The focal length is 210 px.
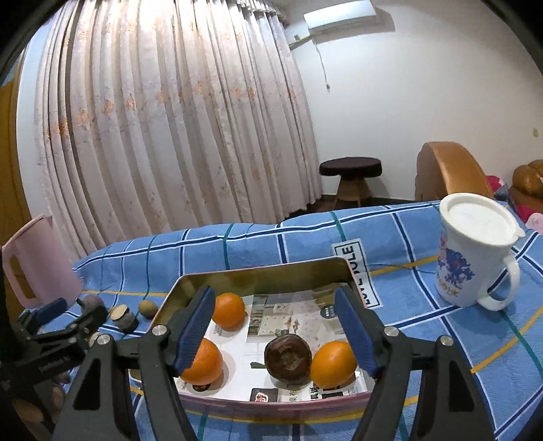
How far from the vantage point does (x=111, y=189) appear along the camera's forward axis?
2.711 ft

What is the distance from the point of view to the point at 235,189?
1.441 meters

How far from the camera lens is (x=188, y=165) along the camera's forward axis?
46.05 inches

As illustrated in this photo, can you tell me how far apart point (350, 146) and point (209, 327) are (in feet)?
7.784

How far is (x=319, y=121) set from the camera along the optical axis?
2.130 metres

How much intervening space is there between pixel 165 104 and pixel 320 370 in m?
1.368

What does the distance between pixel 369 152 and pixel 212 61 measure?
180.4 cm

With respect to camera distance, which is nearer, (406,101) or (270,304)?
(270,304)

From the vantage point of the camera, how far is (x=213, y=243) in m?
0.286

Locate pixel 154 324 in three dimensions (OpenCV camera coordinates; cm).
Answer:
(-12.0, 9.1, 17.0)

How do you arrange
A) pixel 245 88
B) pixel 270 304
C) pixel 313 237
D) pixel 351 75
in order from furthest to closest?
pixel 351 75
pixel 245 88
pixel 313 237
pixel 270 304

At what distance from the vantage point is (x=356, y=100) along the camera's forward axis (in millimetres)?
1794

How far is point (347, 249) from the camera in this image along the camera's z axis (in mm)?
240

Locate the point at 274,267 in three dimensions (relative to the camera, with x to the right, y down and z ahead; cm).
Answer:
(0.1, 3.8, 22.8)

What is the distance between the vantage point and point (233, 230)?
30.3 centimetres

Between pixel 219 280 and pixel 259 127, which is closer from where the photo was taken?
pixel 219 280

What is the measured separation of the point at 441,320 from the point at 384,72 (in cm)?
239.2

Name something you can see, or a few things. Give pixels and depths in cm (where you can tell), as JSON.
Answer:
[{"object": "dark brown wrinkled fruit", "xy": [287, 358], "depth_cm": 14.1}, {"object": "white lidded mug", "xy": [471, 251]}, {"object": "metal tin", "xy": [265, 271], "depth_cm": 23.1}]
